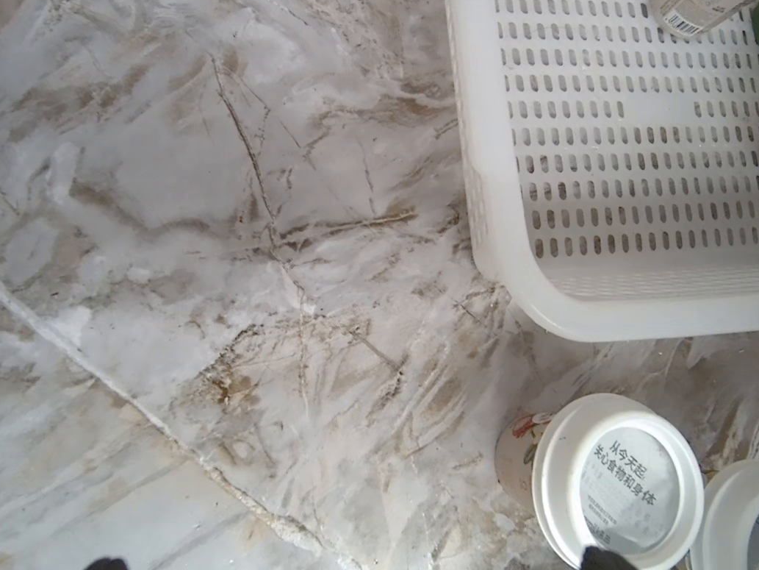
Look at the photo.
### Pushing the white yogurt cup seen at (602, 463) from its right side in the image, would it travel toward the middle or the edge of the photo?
the middle

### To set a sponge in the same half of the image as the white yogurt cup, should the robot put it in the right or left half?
right

